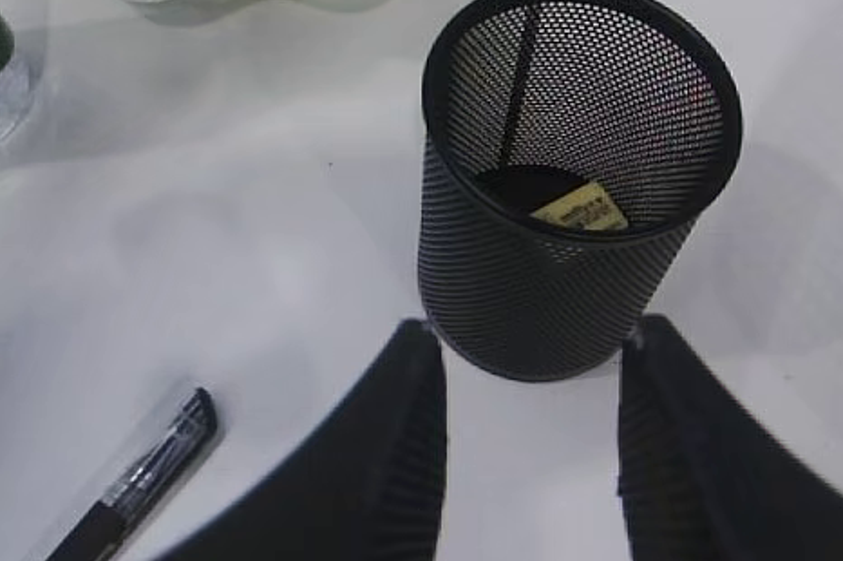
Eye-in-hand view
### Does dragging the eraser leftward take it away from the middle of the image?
No.

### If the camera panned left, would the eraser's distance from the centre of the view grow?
Yes.

